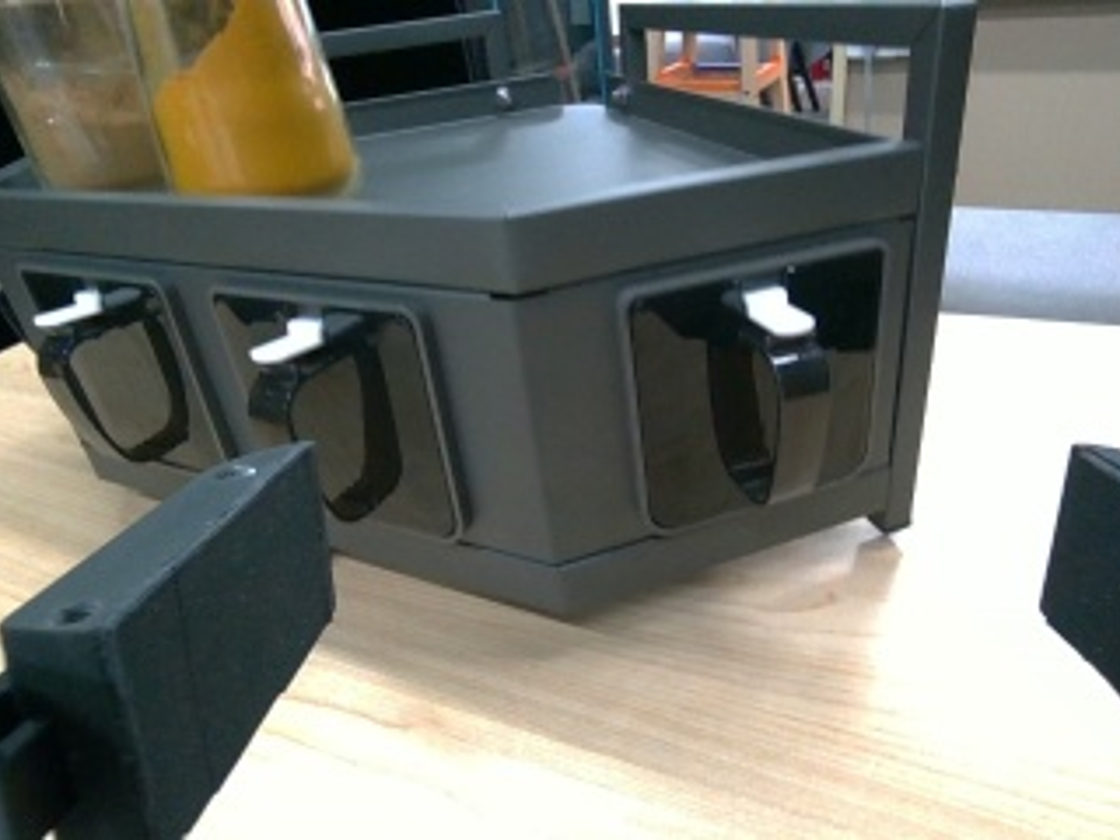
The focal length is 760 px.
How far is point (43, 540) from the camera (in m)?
0.34
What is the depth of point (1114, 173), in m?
1.41
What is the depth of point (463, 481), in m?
0.23
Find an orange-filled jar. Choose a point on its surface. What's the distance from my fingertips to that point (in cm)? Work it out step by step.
Where the fingertips would meet: at (682, 464), depth ≈ 11.2 cm
Orange-filled jar: at (243, 96), depth ≈ 24.7 cm
Ahead = object depth - fingertip depth = 24.7 - 11.2 = 13.5 cm
Right of the fingertips ≈ -13.3 cm
Down from the fingertips ≈ -11.2 cm
Straight-line distance = √(ahead² + right² + down²) = √(13.5² + (-13.3)² + (-11.2)²) = 22.0 cm
